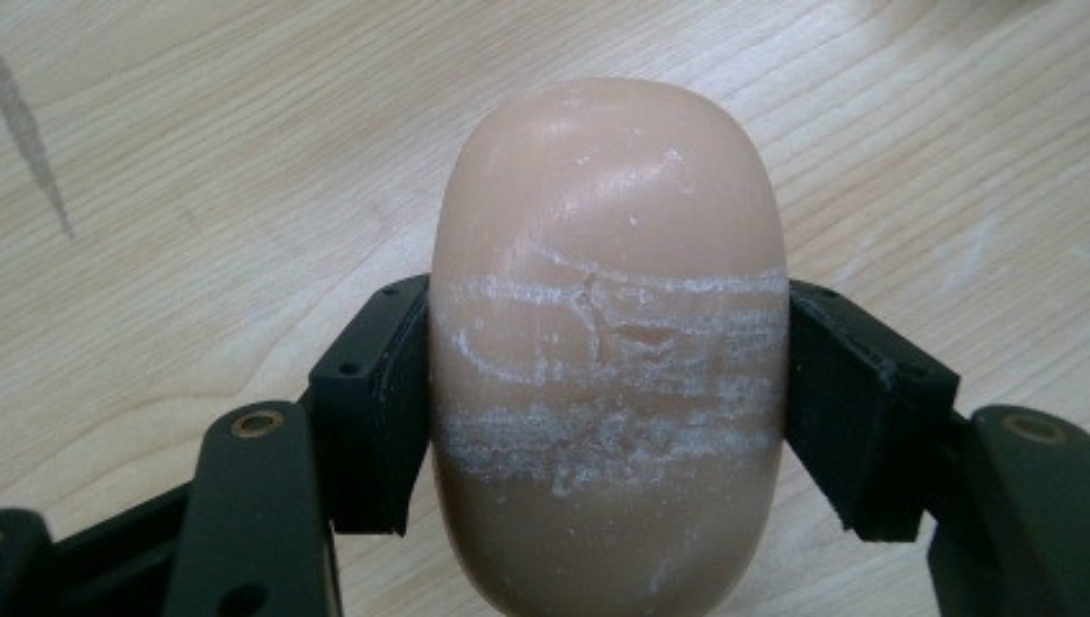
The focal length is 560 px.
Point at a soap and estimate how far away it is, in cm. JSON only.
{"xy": [607, 320], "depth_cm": 7.3}
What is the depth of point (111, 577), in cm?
5.9
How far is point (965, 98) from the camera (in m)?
0.144
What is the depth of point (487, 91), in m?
0.153
